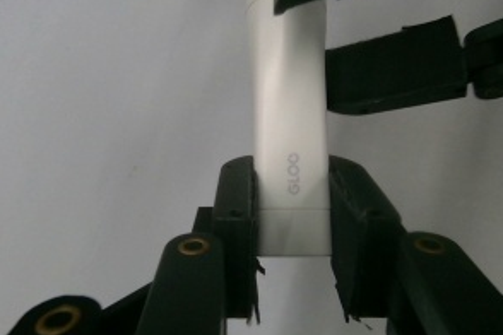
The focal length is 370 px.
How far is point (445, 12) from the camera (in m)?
0.243
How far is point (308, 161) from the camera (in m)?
0.084
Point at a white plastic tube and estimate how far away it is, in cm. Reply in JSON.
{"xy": [286, 35], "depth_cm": 8.8}
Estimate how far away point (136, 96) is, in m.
0.258
